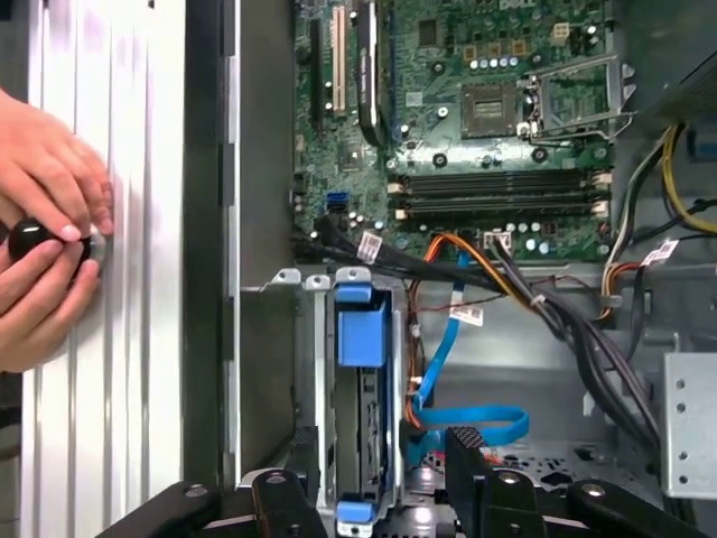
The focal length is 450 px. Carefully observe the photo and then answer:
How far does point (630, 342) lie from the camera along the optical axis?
0.278 metres

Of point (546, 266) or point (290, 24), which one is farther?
point (290, 24)

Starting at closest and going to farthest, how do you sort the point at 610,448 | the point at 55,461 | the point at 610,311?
the point at 610,311 → the point at 610,448 → the point at 55,461

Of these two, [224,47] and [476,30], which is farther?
[476,30]

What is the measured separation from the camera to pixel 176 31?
42.3 cm

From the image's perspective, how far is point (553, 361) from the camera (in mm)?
349

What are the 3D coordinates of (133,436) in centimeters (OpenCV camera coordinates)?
(-20.9, 15.3, 41.5)

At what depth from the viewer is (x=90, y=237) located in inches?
16.54

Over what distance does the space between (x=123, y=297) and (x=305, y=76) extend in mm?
265

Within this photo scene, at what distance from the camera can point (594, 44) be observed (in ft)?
1.072

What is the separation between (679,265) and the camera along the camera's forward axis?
0.231m

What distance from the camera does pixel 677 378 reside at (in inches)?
7.35

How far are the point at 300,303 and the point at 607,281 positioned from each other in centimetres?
23.8

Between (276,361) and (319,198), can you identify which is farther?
(319,198)

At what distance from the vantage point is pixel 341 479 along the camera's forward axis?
222 millimetres

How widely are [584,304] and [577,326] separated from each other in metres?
0.080

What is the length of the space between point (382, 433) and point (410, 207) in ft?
0.587

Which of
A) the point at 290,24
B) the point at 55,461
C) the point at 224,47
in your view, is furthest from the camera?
the point at 55,461

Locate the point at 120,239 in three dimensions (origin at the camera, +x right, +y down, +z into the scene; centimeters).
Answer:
(-22.7, -3.3, 42.5)

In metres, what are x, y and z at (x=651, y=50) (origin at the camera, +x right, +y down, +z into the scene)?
(0.189, -0.142, 0.280)

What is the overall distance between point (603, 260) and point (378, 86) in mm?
208

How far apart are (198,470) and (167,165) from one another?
11.94 inches

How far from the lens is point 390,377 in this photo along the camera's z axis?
22.7 centimetres
